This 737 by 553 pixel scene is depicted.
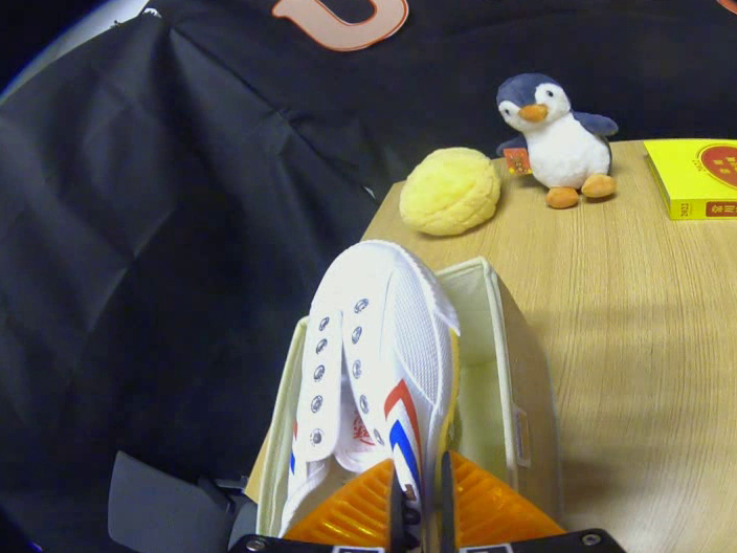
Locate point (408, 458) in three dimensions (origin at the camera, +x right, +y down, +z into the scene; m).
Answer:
(0.013, 0.077, 0.111)

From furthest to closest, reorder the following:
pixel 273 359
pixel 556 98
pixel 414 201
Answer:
pixel 273 359, pixel 414 201, pixel 556 98

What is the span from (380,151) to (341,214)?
0.255m

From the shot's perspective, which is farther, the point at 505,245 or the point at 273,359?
the point at 273,359

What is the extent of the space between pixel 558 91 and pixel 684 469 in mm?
520

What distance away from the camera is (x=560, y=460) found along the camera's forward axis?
226mm

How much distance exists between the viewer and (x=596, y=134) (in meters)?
0.360

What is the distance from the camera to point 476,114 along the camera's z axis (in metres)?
0.691

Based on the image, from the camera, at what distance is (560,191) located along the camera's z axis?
423 mm

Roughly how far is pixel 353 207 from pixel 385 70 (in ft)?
1.680

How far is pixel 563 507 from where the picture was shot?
19.1 cm

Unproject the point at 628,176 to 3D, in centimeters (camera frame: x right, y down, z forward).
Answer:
(38.0, -19.3, 39.3)

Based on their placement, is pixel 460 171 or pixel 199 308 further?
pixel 199 308

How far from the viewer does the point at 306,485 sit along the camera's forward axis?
0.126 metres

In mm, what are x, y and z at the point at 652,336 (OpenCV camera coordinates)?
(274, 59, 246)

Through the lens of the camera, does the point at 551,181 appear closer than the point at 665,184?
No

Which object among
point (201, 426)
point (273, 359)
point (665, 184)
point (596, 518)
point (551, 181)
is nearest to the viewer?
point (596, 518)

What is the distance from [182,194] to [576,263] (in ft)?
3.084

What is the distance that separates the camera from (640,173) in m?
0.382

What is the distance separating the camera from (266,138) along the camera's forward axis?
91.9 cm

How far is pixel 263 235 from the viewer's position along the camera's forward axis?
1.002 meters

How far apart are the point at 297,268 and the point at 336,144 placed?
17.90 inches
